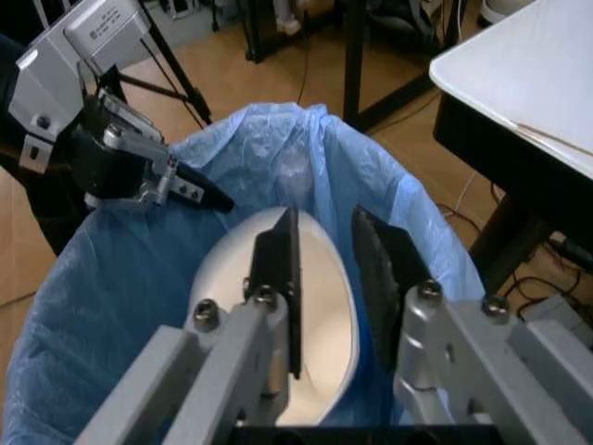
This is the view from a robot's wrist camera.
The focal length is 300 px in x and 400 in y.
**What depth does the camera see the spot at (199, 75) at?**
About 2.018 metres.

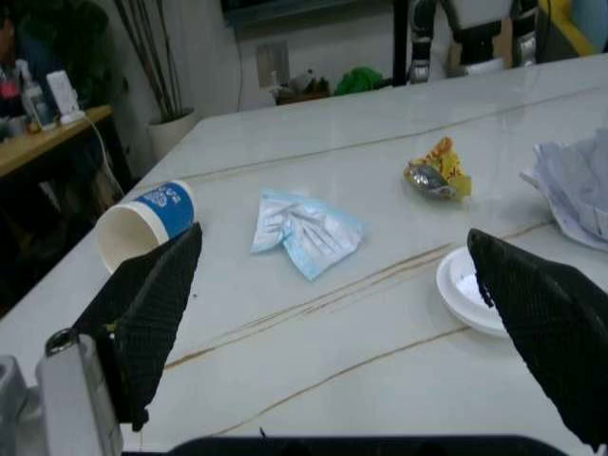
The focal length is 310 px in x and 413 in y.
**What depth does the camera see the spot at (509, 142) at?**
About 0.510 metres.

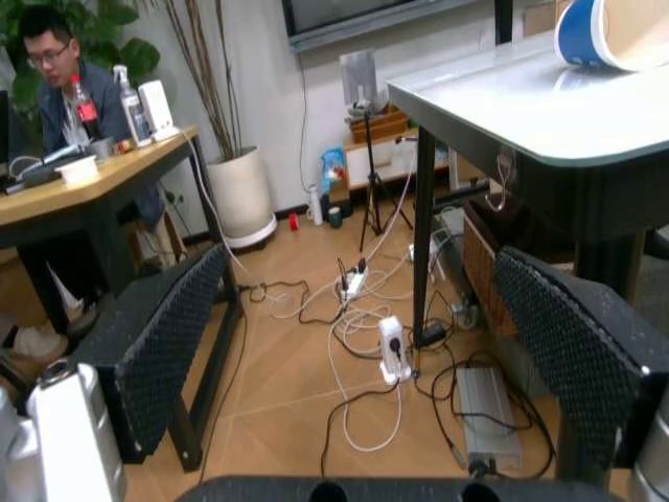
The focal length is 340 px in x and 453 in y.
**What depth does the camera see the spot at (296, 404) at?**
About 1.220 metres.

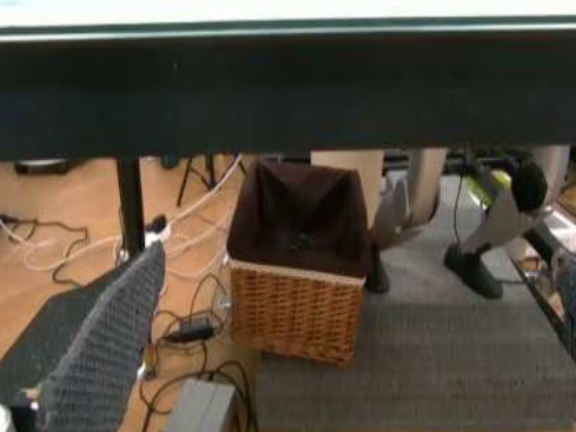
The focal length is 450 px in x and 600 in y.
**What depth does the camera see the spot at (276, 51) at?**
About 0.189 metres.

